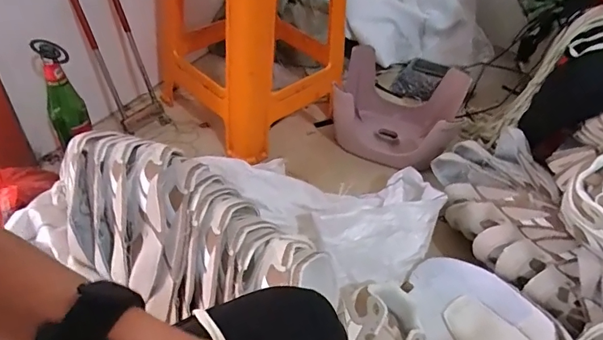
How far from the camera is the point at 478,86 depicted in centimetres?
123.5

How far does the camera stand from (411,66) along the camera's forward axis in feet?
4.341

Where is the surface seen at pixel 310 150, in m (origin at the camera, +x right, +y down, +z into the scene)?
(0.023, -0.051, 1.130)

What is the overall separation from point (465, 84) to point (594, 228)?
1.602ft

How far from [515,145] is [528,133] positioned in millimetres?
139

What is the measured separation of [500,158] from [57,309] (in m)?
0.891

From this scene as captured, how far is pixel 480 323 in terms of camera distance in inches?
27.55

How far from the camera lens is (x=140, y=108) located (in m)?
1.009

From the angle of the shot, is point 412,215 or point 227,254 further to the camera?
point 412,215

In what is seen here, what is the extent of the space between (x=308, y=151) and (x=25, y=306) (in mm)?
952

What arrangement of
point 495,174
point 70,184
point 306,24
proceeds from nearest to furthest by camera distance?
point 70,184
point 495,174
point 306,24

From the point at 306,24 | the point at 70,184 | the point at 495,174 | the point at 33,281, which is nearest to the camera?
the point at 33,281

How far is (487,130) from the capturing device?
112.3 cm

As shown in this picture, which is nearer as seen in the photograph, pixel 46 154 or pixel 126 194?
pixel 126 194

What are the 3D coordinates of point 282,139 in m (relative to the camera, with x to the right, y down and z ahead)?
(-0.050, -0.079, 1.137)

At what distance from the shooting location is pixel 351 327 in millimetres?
627

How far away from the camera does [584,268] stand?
711mm

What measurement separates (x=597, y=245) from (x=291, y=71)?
850 mm

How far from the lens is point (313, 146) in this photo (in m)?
1.132

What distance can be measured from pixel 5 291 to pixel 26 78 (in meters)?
0.801

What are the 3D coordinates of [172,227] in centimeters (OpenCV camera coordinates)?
(-17.9, 8.0, 60.9)

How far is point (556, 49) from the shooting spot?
97.3cm

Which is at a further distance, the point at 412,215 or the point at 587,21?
the point at 587,21
